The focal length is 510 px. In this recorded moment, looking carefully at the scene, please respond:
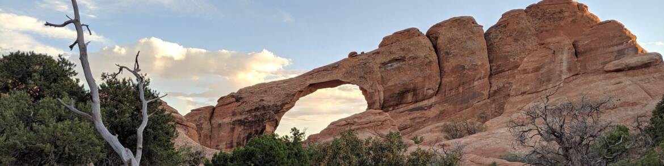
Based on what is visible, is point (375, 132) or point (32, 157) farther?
point (375, 132)

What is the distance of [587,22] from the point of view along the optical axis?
2192 inches

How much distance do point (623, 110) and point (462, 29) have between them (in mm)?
20604

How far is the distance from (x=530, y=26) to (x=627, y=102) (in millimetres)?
16615

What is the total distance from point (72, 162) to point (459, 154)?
703 inches

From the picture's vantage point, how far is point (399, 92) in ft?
191

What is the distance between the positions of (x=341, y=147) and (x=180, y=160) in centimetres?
975

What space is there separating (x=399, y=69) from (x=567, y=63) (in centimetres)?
1764

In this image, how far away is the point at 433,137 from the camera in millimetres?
49062

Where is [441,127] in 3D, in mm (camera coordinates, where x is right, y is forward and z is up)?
(11184, 52219, -4532)

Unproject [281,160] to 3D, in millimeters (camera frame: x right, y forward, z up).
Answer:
(-2376, 23859, -3637)

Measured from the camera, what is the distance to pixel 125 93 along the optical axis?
26.9 m

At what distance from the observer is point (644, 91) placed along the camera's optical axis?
144 ft

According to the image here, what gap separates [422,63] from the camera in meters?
58.3

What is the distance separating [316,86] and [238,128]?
1034 cm

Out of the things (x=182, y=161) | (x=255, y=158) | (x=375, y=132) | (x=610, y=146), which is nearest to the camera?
(x=610, y=146)

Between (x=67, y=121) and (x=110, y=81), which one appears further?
(x=110, y=81)

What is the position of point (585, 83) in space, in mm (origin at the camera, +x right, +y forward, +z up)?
(24450, 49219, -55)

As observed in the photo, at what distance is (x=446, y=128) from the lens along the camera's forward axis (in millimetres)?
49312

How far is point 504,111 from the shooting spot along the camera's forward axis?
5200 centimetres

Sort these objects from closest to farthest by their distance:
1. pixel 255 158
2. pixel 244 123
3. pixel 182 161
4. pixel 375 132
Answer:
pixel 255 158 < pixel 182 161 < pixel 375 132 < pixel 244 123

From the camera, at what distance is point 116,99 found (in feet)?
86.6

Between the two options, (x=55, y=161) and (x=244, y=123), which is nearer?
(x=55, y=161)
